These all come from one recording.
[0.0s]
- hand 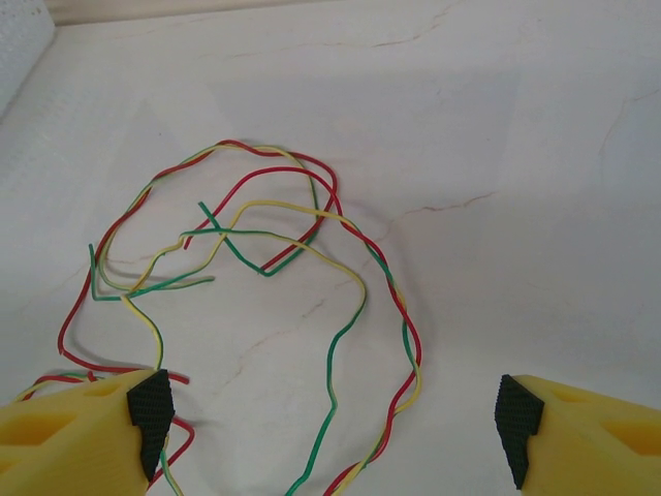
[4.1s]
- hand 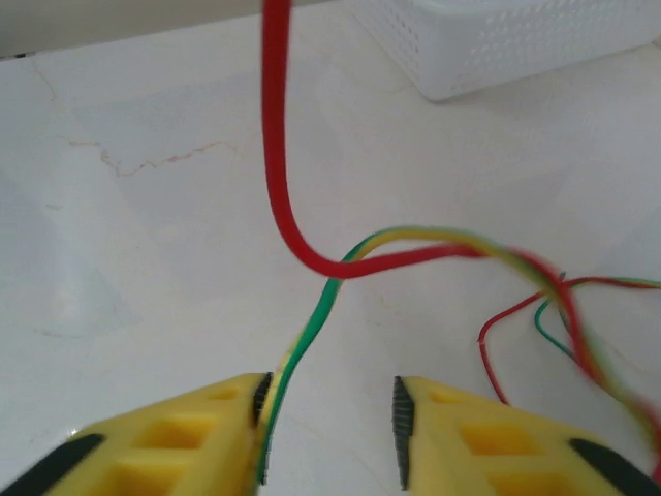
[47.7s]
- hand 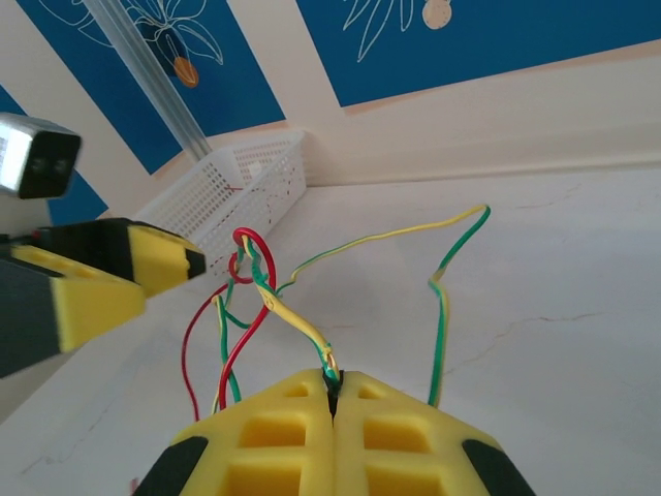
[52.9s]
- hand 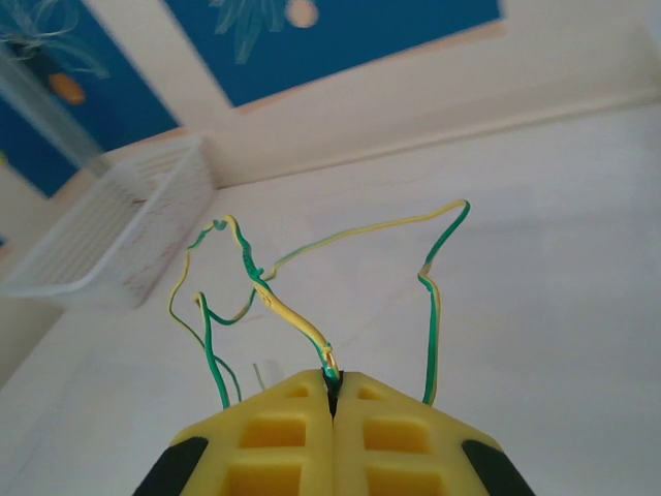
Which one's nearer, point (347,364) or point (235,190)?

Point (347,364).

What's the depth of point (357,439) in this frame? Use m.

0.065 m.

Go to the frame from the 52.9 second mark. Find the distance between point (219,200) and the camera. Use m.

0.747 m.

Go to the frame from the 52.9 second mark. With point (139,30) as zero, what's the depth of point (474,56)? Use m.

-0.112 m.

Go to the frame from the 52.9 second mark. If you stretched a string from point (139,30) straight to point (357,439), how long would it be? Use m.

0.706 m.

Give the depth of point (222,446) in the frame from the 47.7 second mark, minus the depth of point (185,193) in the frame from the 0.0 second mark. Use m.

-0.259 m.

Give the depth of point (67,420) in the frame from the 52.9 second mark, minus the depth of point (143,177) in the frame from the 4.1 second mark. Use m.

0.192 m.

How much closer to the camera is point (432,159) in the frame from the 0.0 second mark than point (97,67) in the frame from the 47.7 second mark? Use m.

0.455 m.

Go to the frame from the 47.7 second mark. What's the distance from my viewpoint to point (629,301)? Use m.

0.338 m.

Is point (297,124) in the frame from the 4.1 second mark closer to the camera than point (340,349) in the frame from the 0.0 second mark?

No.

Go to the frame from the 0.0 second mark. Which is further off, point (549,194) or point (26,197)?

Point (26,197).

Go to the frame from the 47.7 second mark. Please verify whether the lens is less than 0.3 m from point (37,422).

No.

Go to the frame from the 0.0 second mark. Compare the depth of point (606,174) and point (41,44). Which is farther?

Point (41,44).

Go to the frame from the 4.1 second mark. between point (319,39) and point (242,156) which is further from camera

Point (319,39).

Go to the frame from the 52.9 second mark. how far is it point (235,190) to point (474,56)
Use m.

0.450 m.

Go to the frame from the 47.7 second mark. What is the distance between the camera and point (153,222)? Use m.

0.744 m.

